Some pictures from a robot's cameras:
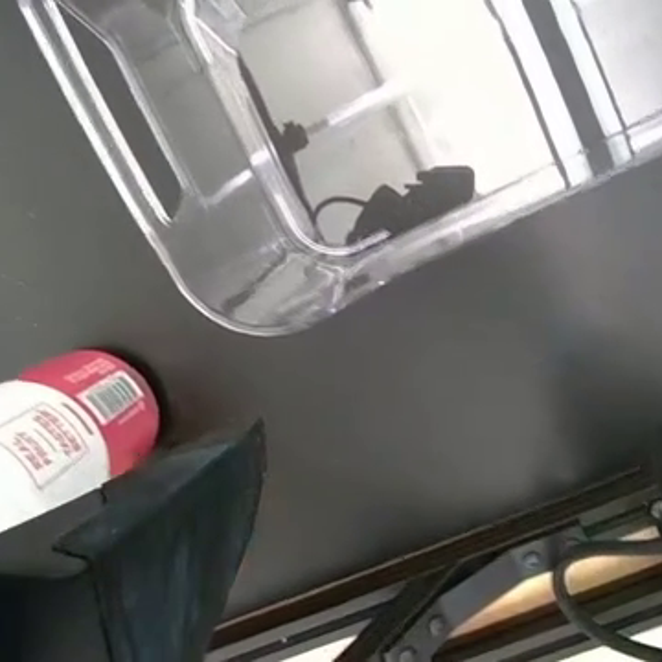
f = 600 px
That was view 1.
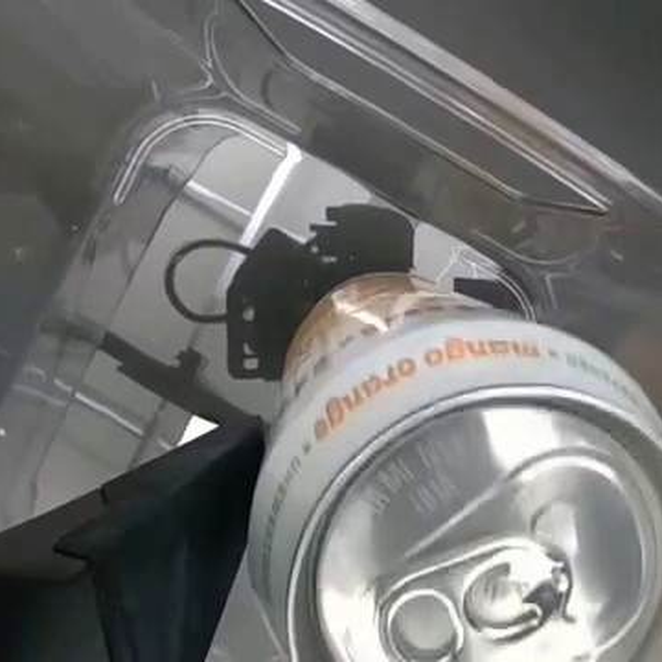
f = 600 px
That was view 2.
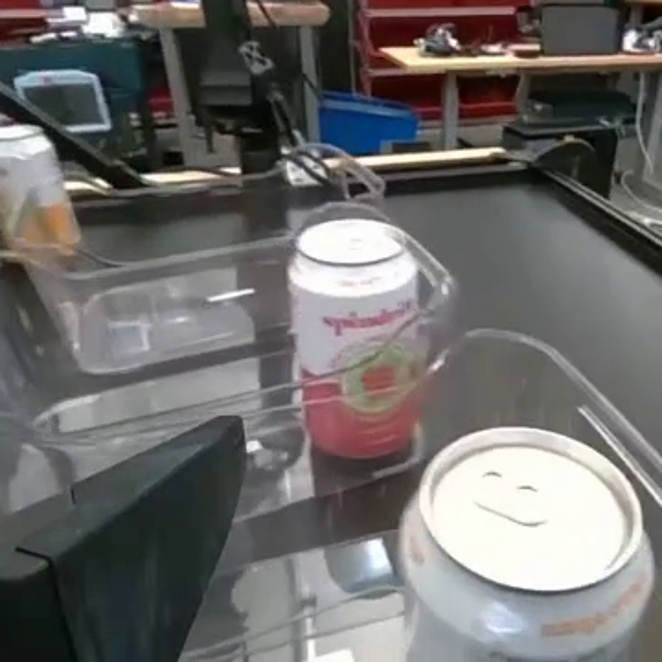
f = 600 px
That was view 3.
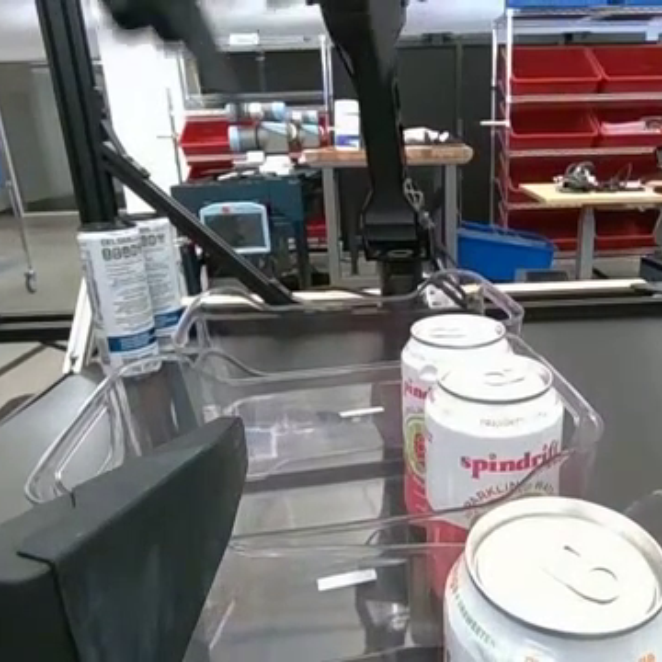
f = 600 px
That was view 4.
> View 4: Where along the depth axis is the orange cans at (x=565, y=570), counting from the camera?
6.4 inches
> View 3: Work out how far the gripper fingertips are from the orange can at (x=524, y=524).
1.8 inches
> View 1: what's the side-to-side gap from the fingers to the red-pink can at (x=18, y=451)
left: 5.8 inches
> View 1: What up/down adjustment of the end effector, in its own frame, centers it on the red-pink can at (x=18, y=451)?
down: 2.2 inches
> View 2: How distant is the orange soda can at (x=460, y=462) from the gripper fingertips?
1.4 inches
